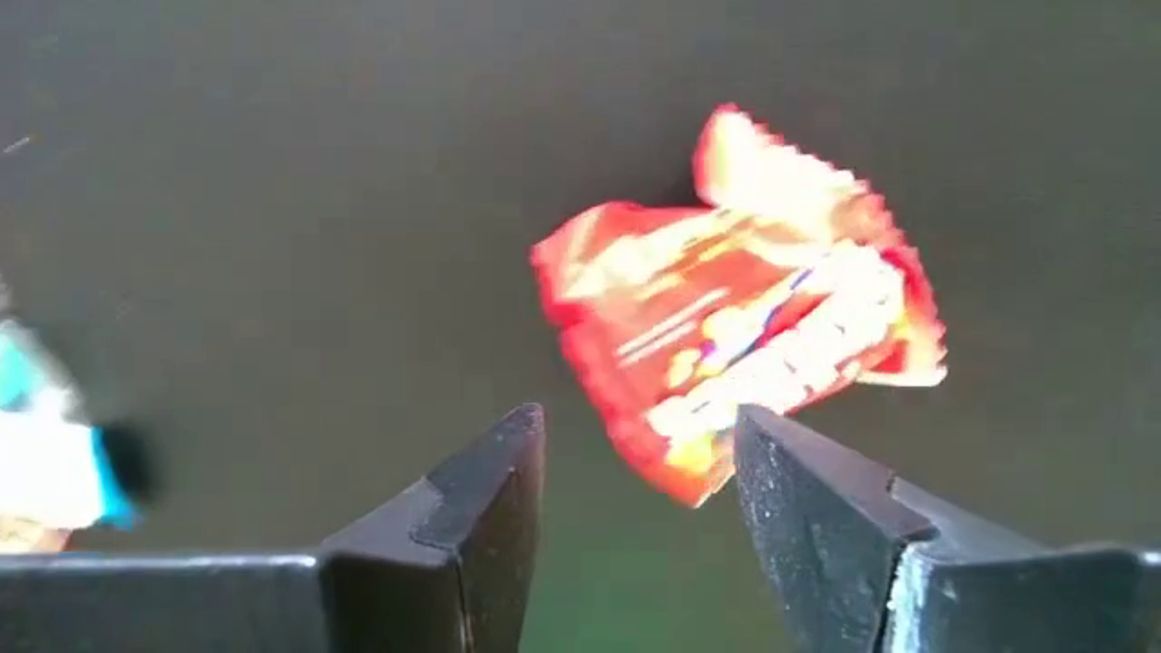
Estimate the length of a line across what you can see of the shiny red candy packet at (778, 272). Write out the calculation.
Real span ≈ 6.9 cm
Edges: (581, 380), (889, 213)
Span in pixels = sqrt((889 - 581)^2 + (380 - 213)^2) = 350 px
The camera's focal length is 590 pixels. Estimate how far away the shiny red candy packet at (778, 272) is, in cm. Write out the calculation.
Depth = focal length * real span / span in pixels = 590 * 6.9 / 350 = 11.6 cm
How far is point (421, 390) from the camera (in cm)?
16.0
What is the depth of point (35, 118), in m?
0.152
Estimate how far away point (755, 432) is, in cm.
9.4
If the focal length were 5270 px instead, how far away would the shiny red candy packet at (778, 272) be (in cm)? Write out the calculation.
Depth = focal length * real span / span in pixels = 5270 * 6.9 / 350 = 103.9 cm
